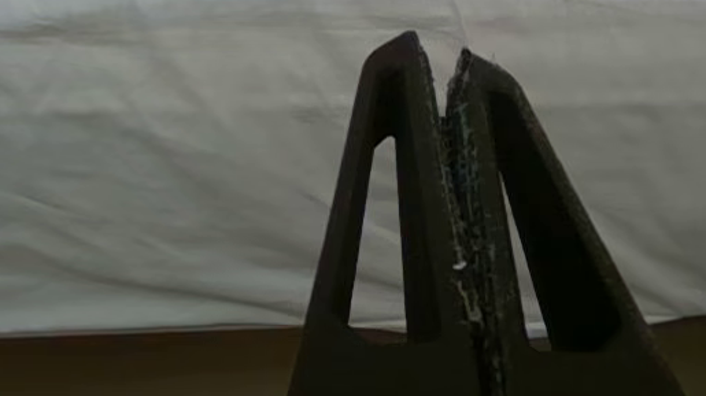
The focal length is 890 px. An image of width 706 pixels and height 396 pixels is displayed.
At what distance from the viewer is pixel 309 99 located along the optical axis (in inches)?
18.94

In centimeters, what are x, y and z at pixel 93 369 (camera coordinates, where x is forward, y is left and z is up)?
(79.4, 22.6, -14.8)

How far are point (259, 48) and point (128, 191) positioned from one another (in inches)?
4.73

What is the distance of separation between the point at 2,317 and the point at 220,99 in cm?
22.6

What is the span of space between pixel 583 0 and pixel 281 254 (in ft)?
0.750

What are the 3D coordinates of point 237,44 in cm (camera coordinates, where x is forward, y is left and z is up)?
(47.3, 6.2, 8.2)

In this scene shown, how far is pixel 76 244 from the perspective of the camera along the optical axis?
549 millimetres

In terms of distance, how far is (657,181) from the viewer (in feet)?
1.638

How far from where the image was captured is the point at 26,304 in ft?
1.909

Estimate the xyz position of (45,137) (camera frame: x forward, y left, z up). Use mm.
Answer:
(504, 174, 35)

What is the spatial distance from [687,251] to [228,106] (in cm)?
28.5

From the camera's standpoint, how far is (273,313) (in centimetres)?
57.0

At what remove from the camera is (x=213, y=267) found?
0.552 meters

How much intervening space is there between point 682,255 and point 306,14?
268 millimetres

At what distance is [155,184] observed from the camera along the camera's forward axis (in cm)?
51.6

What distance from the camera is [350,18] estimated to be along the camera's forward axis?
0.465 m

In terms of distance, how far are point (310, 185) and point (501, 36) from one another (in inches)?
5.38

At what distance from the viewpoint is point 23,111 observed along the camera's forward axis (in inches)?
19.53
